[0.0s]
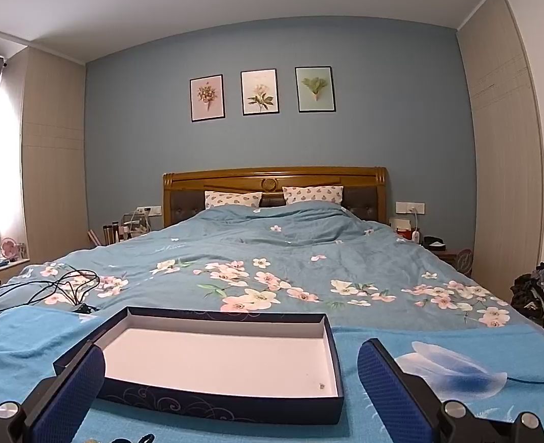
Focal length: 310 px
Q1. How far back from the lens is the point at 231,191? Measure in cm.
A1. 242 cm

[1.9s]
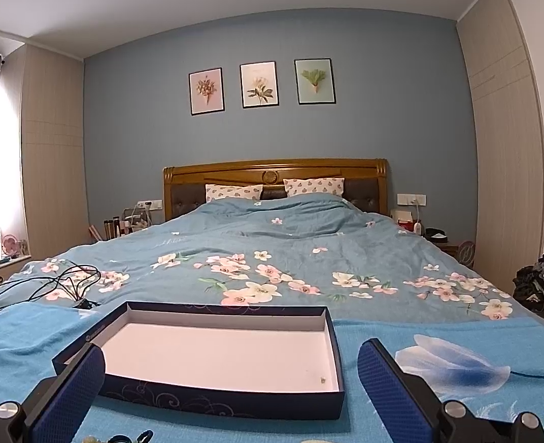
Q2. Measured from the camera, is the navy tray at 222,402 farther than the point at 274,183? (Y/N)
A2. N

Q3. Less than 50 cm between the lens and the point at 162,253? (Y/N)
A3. N

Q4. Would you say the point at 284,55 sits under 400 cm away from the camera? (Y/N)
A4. Y

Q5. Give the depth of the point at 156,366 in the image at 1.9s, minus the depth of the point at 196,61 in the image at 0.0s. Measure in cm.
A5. -215 cm

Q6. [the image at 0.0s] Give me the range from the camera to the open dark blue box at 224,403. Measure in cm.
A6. 23 cm

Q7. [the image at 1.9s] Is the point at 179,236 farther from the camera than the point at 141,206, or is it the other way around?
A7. the point at 141,206

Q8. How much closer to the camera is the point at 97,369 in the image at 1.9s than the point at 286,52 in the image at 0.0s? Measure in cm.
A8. 226 cm

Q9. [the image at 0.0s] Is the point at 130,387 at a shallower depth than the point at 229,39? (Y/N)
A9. Y

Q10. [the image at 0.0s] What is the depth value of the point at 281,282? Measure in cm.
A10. 91 cm

